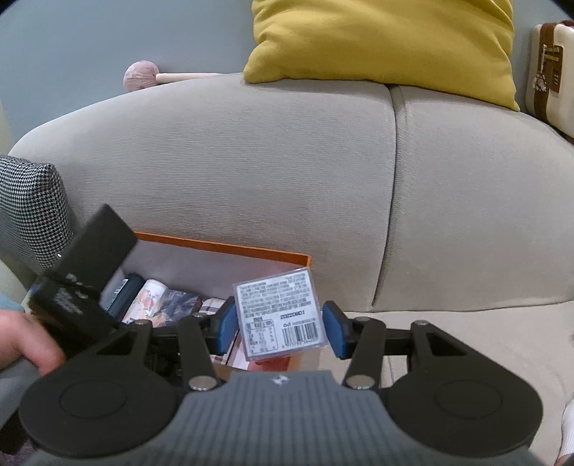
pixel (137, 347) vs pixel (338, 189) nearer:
pixel (137, 347)
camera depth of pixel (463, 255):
30.4 cm
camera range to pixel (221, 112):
29.3 cm
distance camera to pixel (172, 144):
30.6 cm
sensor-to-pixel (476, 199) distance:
27.7 cm
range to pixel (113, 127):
31.5 cm
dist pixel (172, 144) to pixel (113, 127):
12.5 cm
